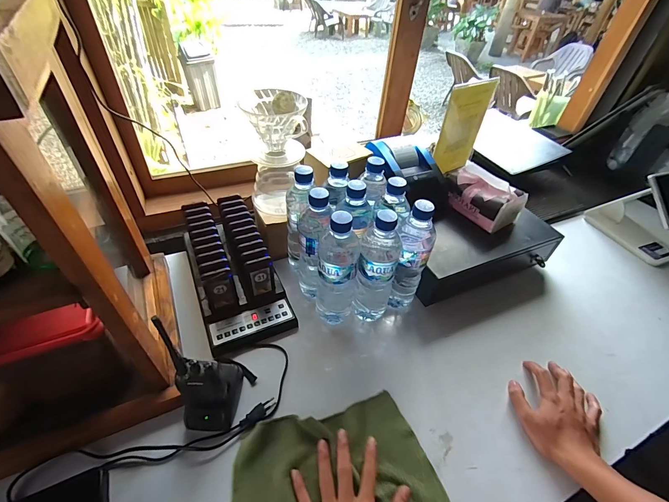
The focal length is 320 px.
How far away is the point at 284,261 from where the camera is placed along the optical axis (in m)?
0.68

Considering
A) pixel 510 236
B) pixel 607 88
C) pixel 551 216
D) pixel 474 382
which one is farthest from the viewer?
pixel 607 88

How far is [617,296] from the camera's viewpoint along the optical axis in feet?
2.23

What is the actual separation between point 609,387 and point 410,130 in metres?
0.73

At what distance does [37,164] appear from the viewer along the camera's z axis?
9.96 inches

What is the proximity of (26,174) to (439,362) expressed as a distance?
0.57m

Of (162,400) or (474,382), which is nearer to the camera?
(162,400)

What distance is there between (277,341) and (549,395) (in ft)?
1.41

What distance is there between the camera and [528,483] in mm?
434

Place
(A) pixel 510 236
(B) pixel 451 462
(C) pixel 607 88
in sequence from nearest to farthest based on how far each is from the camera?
(B) pixel 451 462 → (A) pixel 510 236 → (C) pixel 607 88

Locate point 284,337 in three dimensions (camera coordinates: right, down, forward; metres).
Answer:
(-0.088, 0.150, 0.567)

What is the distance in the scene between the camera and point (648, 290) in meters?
0.69

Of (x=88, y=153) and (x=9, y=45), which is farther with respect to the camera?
(x=88, y=153)

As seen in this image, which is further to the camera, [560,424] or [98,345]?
[560,424]

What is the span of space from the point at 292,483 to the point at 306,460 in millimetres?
29

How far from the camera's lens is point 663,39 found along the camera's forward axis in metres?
0.92

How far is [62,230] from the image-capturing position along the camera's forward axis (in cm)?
26.7

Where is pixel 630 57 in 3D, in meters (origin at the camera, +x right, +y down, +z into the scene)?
(0.886, -0.580, 0.970)

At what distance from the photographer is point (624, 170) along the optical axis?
961 mm

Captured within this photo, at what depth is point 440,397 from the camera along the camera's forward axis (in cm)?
51.0

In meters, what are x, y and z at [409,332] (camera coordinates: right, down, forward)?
(0.136, 0.147, 0.587)

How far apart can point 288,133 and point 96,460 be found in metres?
0.55

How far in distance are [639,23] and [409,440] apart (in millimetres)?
1262
